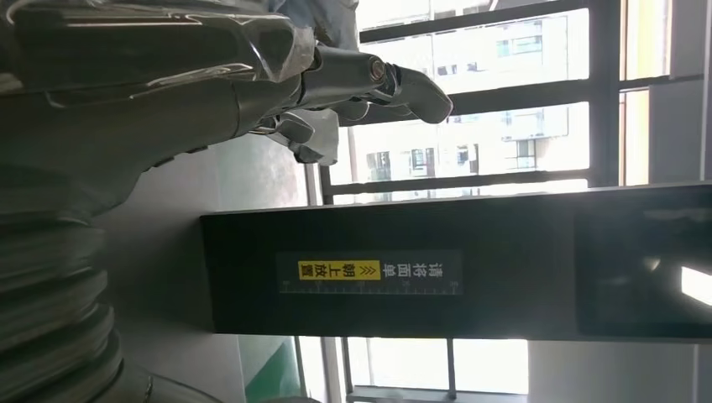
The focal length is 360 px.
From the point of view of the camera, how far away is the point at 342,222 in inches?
14.09

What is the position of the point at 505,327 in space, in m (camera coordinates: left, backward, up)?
(-0.134, -0.328, -0.112)

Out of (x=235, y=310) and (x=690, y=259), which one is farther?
(x=235, y=310)

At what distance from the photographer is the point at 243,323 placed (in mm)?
396

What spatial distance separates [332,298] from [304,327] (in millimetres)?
46

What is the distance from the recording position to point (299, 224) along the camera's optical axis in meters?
0.37

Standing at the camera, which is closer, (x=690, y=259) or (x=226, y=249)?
(x=690, y=259)

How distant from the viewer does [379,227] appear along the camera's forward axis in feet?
1.14

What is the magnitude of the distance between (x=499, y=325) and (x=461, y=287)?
0.156 ft

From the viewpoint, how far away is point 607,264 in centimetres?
30.0

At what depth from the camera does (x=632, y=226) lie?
29.3 cm

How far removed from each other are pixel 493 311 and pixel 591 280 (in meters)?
0.09

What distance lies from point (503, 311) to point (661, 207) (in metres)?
0.15

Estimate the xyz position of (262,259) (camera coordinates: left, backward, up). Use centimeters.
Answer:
(10.1, -38.4, -5.7)

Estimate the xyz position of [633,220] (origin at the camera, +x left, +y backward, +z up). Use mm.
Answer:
(-225, -292, -13)

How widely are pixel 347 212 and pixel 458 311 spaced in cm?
14.0

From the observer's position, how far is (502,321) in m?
0.33

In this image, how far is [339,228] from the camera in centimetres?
35.9

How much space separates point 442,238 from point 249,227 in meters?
0.20

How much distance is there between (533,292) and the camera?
318 millimetres
